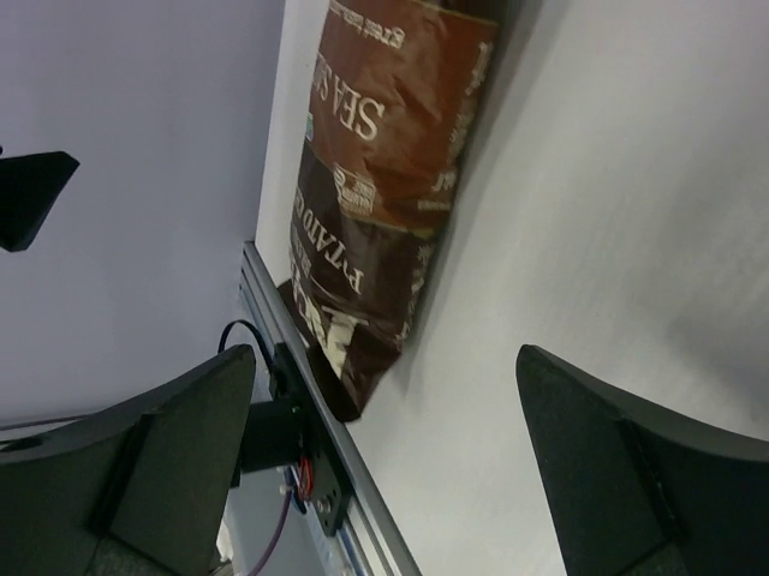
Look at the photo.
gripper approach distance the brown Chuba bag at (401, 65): 12 cm.
